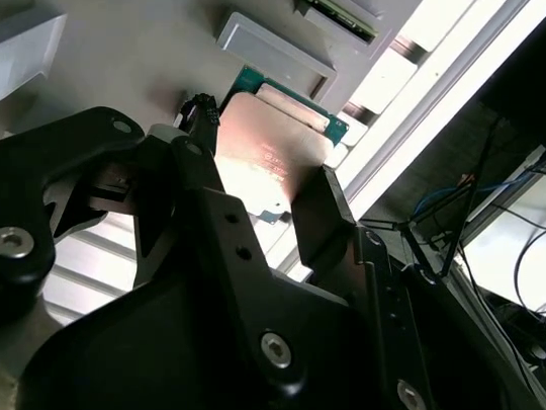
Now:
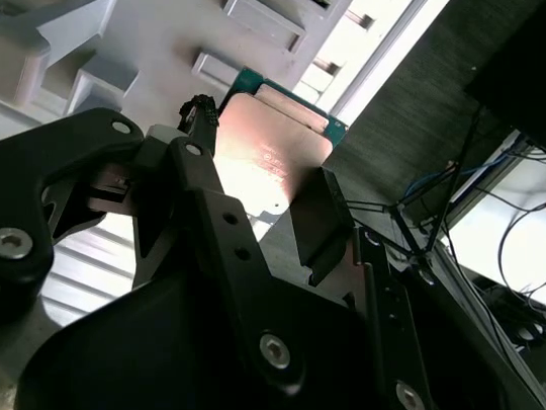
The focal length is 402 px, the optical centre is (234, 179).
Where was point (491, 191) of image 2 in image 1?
[509, 208]
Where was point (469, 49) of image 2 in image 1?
hidden
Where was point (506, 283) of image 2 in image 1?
[521, 303]
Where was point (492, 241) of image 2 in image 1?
[509, 260]
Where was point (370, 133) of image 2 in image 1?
hidden
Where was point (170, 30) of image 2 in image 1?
[142, 69]
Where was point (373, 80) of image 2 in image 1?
[423, 132]
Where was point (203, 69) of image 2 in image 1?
hidden
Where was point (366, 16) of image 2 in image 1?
[417, 46]
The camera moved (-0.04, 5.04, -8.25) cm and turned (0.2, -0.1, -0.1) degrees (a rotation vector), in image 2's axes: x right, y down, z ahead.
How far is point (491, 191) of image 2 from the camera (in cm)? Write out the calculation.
Same point in image 1: (509, 208)
Lens distortion: small
Without the rotation = (509, 208) rotated by (-0.2, 0.1, 0.1) degrees = (510, 210)
Shift in x = 510 - 491 = 19 px
Pixels from centre = 510 - 234 = 276 px
Depth = (focal length · move right - pixels from centre · move ahead) / shift = (402 · (-0.04) - 276 · (-8.25)) / 19 = (-16.08 - (-2277)) / 19 = 2260.92 / 19 = 119.0 cm
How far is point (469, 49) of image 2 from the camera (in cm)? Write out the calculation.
Same point in image 1: hidden, so can't triangulate
Depth by eye ≈ 110.3 cm
